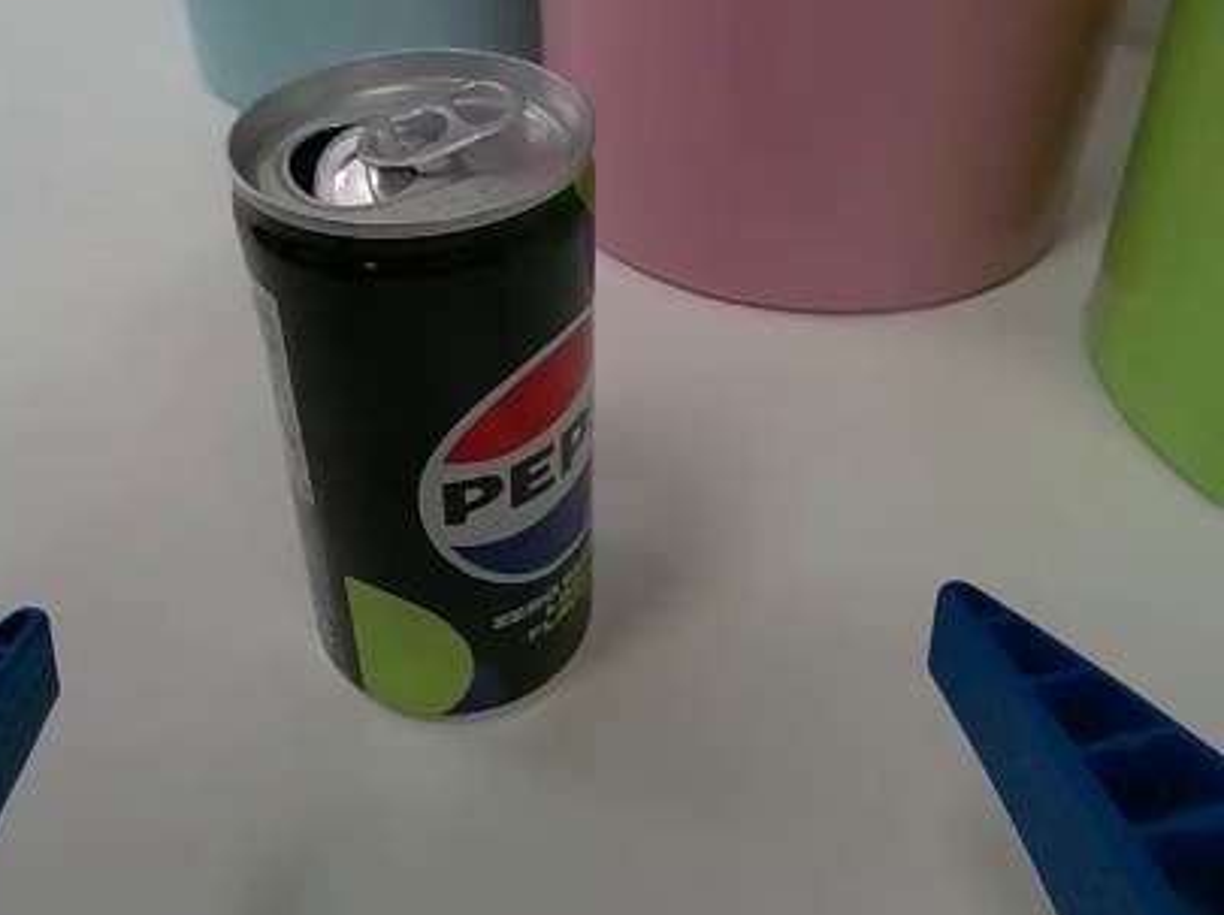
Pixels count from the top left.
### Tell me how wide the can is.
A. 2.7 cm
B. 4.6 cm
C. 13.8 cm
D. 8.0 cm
B. 4.6 cm

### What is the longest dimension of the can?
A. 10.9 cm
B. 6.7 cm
A. 10.9 cm

